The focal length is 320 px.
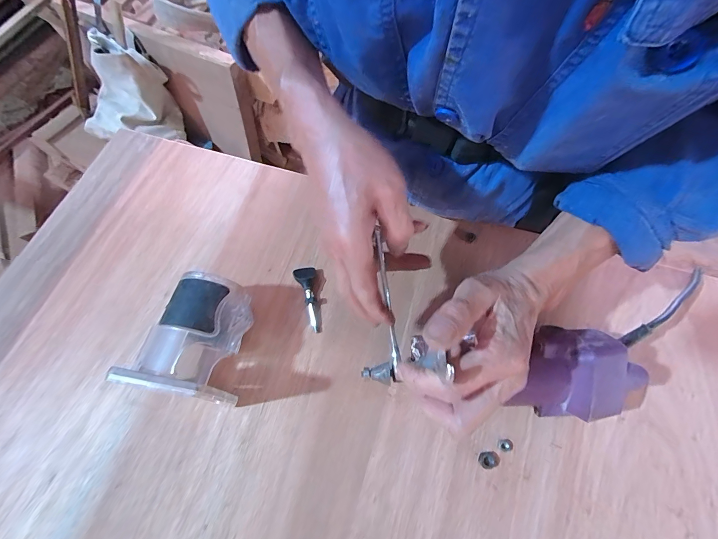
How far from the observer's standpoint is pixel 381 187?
0.696ft

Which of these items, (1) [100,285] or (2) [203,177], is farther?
(2) [203,177]

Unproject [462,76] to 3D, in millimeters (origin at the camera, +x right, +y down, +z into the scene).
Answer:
(61, -114, 191)

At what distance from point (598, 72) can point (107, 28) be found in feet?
5.176

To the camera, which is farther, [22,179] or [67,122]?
[22,179]

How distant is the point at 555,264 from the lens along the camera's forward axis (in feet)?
0.801

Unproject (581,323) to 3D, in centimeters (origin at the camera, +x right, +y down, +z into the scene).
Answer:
(23.9, 5.8, 34.8)

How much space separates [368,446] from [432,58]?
314mm

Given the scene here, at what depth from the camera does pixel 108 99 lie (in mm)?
1182

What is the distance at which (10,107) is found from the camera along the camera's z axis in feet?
5.475

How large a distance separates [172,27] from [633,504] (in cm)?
160.0

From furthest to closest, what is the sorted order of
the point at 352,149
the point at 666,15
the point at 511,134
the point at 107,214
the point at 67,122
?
1. the point at 67,122
2. the point at 107,214
3. the point at 511,134
4. the point at 352,149
5. the point at 666,15

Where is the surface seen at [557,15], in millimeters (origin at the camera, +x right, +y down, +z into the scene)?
(97, -124, 158)

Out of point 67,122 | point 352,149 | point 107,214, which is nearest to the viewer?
point 352,149

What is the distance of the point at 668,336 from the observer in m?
0.336

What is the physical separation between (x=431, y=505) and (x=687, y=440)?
0.247 m

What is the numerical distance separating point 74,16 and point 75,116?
414 mm

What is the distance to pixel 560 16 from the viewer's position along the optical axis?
0.519ft

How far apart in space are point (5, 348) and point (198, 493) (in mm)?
264

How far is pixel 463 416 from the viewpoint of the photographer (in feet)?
0.683

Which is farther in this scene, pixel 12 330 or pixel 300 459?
pixel 12 330

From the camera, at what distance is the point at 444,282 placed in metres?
0.367

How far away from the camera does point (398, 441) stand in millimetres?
308
